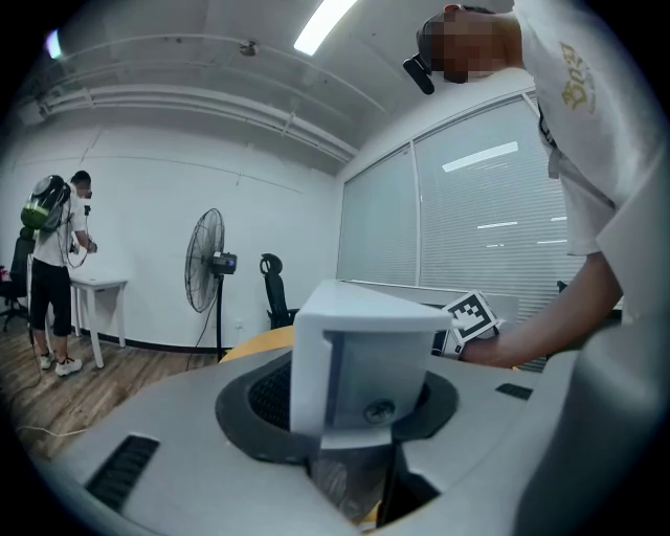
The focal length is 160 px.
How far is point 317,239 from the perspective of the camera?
6.879ft

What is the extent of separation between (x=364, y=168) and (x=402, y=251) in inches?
47.66

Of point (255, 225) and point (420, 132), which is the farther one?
point (255, 225)

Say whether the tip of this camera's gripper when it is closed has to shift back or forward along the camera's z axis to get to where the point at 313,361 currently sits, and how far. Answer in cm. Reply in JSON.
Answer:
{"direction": "back", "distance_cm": 5.2}

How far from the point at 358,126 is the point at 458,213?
2119 millimetres

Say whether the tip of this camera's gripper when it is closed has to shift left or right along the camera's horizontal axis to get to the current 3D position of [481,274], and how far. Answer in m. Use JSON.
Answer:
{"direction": "right", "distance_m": 0.856}

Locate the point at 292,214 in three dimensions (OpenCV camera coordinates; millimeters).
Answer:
(-573, -675, 1953)

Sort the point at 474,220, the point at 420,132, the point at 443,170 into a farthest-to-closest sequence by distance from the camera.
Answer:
the point at 420,132
the point at 443,170
the point at 474,220

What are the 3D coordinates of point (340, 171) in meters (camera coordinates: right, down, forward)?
(0.058, -1.465, 2.226)

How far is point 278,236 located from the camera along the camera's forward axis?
1846 millimetres

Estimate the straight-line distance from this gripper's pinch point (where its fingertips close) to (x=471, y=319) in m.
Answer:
0.217

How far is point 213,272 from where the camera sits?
39.59 inches

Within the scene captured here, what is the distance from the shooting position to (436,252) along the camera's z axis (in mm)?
1020

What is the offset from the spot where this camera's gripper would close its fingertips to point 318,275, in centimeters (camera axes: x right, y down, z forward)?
(-24.6, 7.4, 194.8)

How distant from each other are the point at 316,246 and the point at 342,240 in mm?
363

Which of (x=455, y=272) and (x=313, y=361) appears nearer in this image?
(x=313, y=361)

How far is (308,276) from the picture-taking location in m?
1.992

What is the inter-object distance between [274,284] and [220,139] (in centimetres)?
209.2

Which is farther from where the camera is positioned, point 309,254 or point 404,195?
point 309,254

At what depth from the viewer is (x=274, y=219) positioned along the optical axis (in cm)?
183.1

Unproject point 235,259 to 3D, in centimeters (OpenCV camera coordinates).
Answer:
(-79.1, -5.5, 110.6)

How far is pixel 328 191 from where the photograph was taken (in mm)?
2256

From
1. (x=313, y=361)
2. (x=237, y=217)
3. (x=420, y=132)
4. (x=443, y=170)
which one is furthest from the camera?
(x=237, y=217)

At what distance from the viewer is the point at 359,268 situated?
5.449 feet

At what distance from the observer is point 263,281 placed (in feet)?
5.654

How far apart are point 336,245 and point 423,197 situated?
47.08 inches

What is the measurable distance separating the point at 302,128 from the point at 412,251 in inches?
74.86
